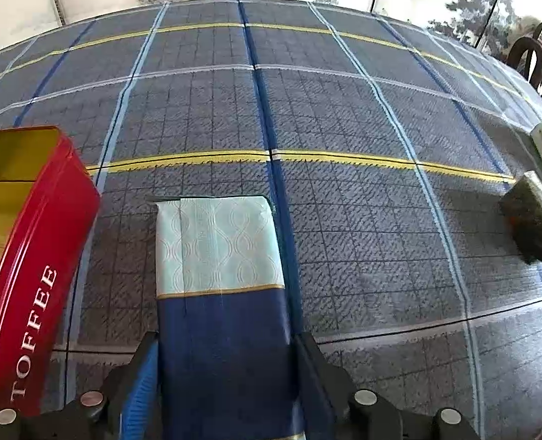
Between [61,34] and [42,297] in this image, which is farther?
[61,34]

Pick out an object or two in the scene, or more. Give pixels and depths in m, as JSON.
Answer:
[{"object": "open red toffee tin", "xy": [32, 282], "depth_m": 0.092}]

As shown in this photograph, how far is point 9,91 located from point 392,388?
413 millimetres

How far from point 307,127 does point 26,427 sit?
211 mm

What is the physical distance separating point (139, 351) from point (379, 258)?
121 mm

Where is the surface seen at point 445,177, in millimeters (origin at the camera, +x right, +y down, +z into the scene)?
(127, -34, 194)

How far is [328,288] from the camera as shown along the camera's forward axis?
138mm

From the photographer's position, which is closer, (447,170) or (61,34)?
(447,170)

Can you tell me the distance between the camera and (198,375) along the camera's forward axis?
92 millimetres

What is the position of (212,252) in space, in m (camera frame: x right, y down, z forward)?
(-0.023, 0.013, 0.119)

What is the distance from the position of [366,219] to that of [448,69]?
12.55 inches

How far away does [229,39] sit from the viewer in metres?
0.27

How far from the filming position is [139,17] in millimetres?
311

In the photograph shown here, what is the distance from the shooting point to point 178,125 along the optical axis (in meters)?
0.19

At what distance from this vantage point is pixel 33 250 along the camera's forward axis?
9.3cm

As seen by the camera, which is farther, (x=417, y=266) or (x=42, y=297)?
(x=417, y=266)

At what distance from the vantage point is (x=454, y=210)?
179mm

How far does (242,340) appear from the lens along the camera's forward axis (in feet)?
0.33
